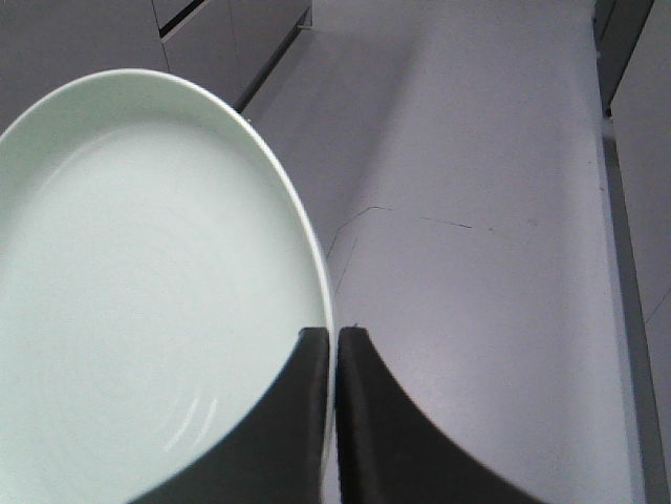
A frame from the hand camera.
Estimate how far from the lens the spot at pixel [496, 319] is.
Answer: 4.2 ft
At what distance from the camera does the spot at pixel [294, 316] appear?
Answer: 0.5 ft
How far off is the spot at pixel [475, 103] from whoever took this picture?
Answer: 6.5 ft
What depth would a depth sensor at the camera report for the spot at pixel [58, 233]?
Answer: 0.7 ft
What's the distance from my viewpoint to the spot at pixel [646, 147]?
Answer: 4.5 ft
Tell me which of the spot at pixel [485, 322] and the spot at pixel [51, 102] sits nearer to the lens.
Answer: the spot at pixel [51, 102]
